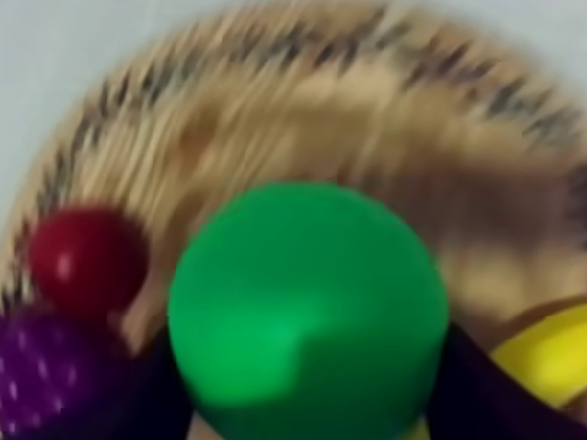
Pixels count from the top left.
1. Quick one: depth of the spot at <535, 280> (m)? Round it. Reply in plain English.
Seen from the camera, the spot at <535, 280> lies at a depth of 0.20 m.
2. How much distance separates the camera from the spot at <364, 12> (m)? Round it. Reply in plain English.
From the look of it, the spot at <364, 12> is 0.23 m from the camera.
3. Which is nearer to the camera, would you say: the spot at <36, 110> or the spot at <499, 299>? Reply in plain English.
In the depth comparison of the spot at <36, 110> and the spot at <499, 299>, the closer one is the spot at <499, 299>.
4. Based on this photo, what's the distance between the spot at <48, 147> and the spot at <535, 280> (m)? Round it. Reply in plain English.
distance from the spot at <48, 147> to the spot at <535, 280> is roughly 0.23 m
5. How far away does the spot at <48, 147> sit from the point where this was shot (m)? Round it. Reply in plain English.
In camera coordinates, the spot at <48, 147> has a depth of 0.26 m.
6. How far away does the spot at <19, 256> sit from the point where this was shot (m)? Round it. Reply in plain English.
The distance between the lens and the spot at <19, 256> is 0.26 m.
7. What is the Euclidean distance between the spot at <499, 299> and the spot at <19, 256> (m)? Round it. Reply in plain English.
The estimated distance from the spot at <19, 256> to the spot at <499, 299> is 0.22 m.
